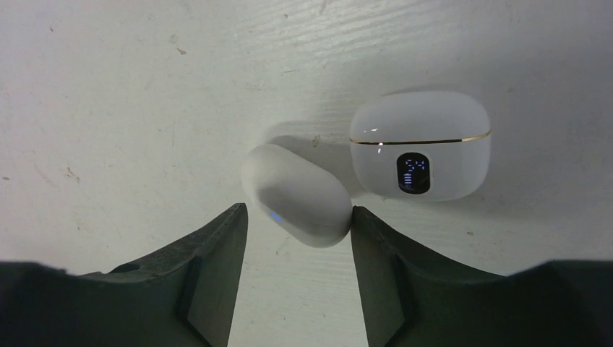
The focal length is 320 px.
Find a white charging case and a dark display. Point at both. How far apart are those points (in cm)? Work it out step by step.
White charging case: at (420, 130), depth ~ 11.7 cm
Dark display: at (411, 163), depth ~ 12.2 cm
Gap in the image plane ~ 1.2 cm
Depth gap = 12.2 - 11.7 = 0.5 cm
Total distance = sqrt(gap in the image plane**2 + depth gap**2) = sqrt(1.2**2 + 0.5**2) = 1.3 cm
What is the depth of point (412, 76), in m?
0.130
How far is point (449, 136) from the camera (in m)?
0.114
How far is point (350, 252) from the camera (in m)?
0.189
